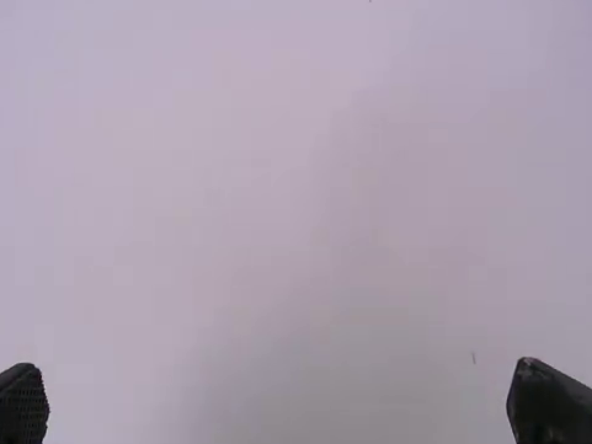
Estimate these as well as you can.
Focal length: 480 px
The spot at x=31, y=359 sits 18.6 cm from the camera.
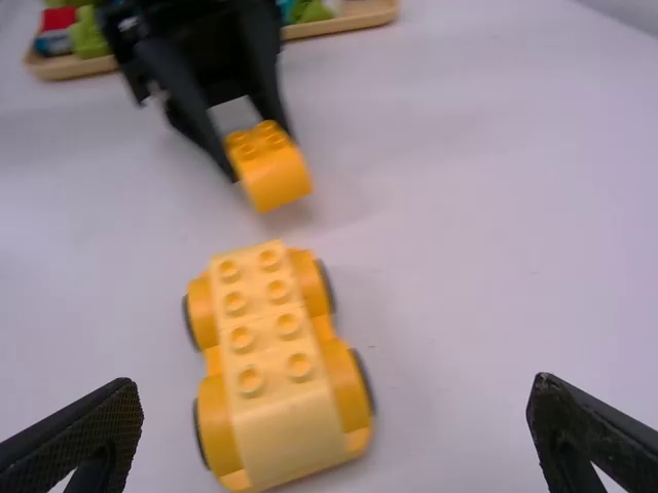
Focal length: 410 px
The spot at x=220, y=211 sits 24.8 cm from the camera.
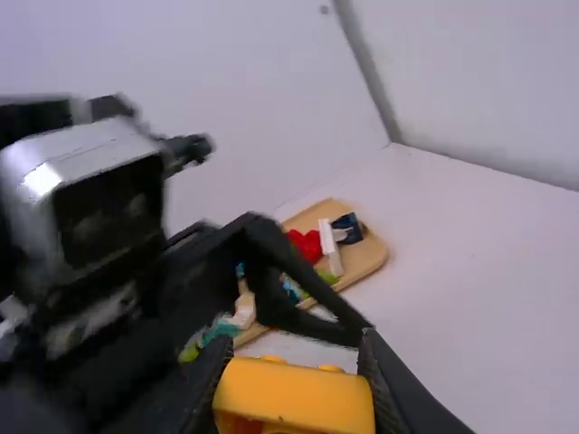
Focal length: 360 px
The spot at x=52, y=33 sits 60.4 cm from the camera.
